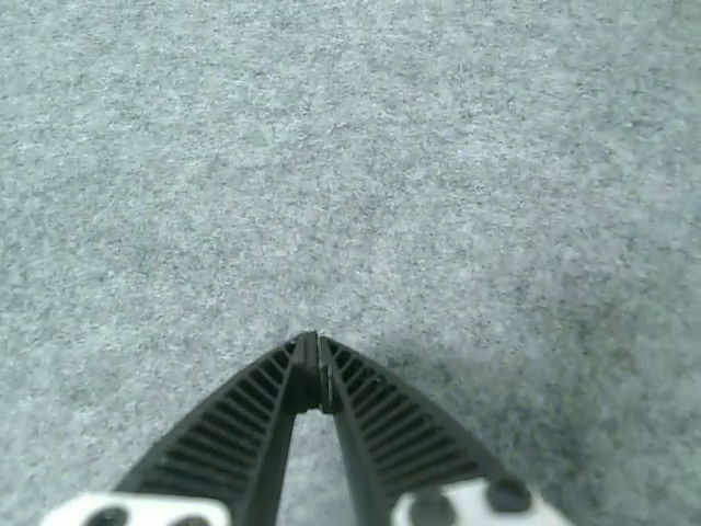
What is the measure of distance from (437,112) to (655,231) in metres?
0.074

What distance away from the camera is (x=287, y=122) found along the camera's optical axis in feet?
0.520

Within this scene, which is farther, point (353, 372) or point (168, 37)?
point (168, 37)

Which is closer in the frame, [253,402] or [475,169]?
[253,402]

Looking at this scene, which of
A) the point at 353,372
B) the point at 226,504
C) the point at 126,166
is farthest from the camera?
the point at 126,166

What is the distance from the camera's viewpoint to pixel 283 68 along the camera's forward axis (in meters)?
0.166

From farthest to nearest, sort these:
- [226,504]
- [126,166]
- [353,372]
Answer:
[126,166] → [353,372] → [226,504]

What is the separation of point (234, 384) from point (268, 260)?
0.046 m

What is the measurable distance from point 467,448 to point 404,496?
0.015 meters

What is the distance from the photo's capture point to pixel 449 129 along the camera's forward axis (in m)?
0.159

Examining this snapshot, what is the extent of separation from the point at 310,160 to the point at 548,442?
10.2 cm

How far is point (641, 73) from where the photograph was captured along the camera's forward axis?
16.6cm

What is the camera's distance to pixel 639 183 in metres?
0.151

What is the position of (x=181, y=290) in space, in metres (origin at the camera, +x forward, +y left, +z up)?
(0.136, 0.043, -0.009)

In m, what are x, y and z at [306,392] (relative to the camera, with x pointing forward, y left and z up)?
(0.112, 0.008, -0.030)

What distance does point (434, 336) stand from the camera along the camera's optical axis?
13.3 centimetres

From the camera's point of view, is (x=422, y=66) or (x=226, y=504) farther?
(x=422, y=66)

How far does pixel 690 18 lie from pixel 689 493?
0.154m

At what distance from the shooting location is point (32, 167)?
5.83 inches

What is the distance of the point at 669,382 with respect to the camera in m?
0.132

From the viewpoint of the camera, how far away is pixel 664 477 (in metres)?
0.125

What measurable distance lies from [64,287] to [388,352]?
0.292 ft

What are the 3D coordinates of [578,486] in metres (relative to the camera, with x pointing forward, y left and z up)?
(0.123, -0.059, -0.056)
